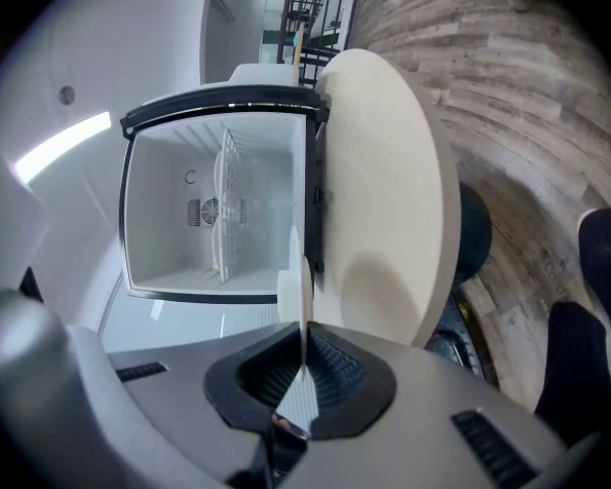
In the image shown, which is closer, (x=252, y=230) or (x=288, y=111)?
(x=288, y=111)

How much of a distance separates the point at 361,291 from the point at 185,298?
1.129 ft

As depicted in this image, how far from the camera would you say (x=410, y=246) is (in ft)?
0.350

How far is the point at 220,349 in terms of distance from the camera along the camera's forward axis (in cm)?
6.0

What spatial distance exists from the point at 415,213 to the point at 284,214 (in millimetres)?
428

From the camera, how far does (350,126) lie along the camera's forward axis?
0.190 m

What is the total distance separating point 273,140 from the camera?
0.362 m

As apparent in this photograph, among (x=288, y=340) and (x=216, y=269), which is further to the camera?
(x=216, y=269)

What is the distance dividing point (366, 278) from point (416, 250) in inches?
3.16

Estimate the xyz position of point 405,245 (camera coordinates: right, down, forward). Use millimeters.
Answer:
(80, 0, 112)

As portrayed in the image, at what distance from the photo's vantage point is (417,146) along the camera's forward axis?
0.089m

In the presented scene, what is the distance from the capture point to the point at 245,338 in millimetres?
77

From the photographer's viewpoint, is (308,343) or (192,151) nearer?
(308,343)

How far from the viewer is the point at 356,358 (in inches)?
2.34

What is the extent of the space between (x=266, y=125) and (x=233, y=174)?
15.0 cm

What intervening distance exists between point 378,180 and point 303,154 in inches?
8.05

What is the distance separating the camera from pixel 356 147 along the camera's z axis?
7.06 inches

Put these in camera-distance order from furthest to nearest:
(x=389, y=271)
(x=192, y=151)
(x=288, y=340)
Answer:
(x=192, y=151)
(x=389, y=271)
(x=288, y=340)

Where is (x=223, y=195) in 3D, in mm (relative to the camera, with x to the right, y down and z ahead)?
(-181, -108, 312)

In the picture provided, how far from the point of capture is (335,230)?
0.883 ft

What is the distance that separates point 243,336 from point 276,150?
47.3cm

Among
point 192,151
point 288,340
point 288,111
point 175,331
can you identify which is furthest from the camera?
point 175,331

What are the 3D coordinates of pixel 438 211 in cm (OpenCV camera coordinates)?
(8.5, -2.2, 8.0)
